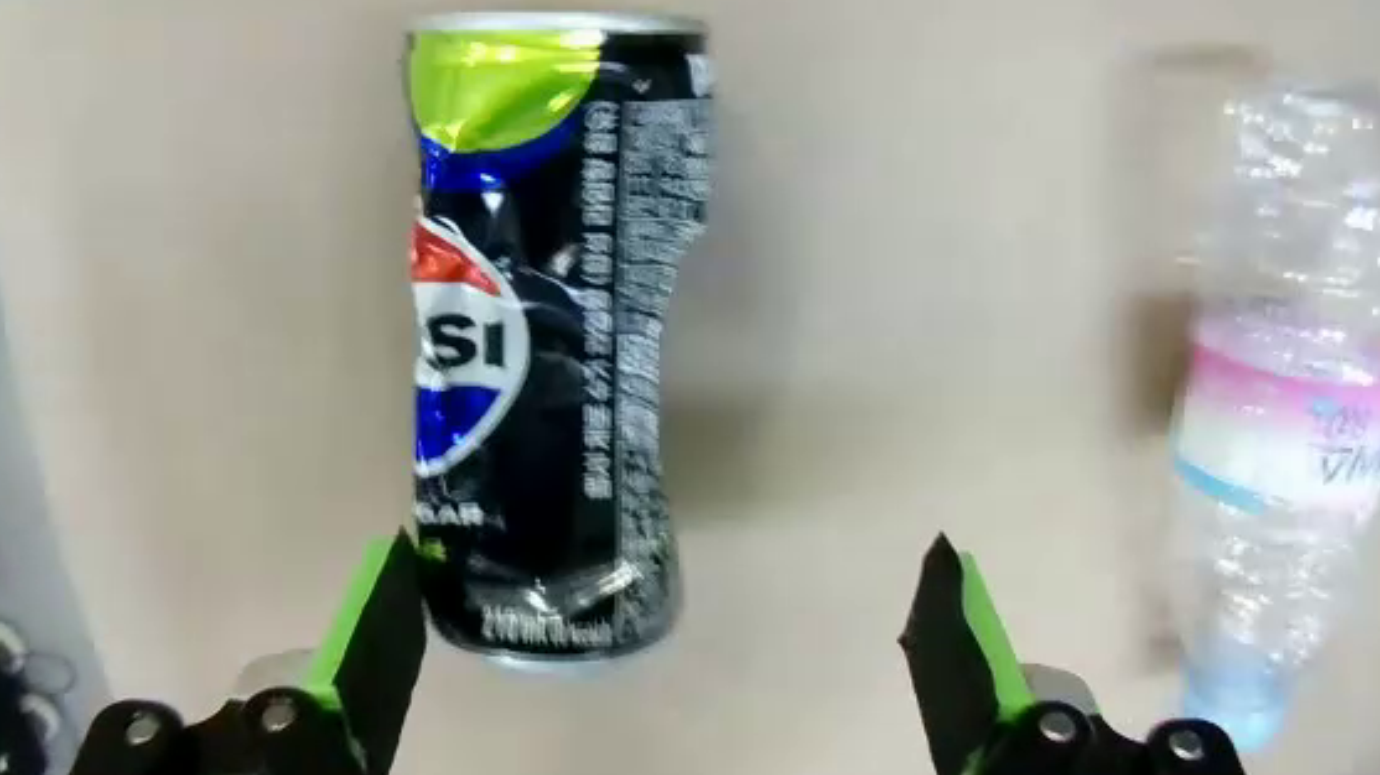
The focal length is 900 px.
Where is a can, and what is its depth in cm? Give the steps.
Pixel: (543, 337)
Edge pixels: (559, 13), (559, 659)
Span in the image = 659 - 13 = 646 px
True span ≈ 10.3 cm
Depth = focal length × true span / span in the image = 900 × 10.3 / 646 = 14.3 cm
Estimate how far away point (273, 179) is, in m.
0.17
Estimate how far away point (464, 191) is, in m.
0.13
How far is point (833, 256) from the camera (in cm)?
18.4
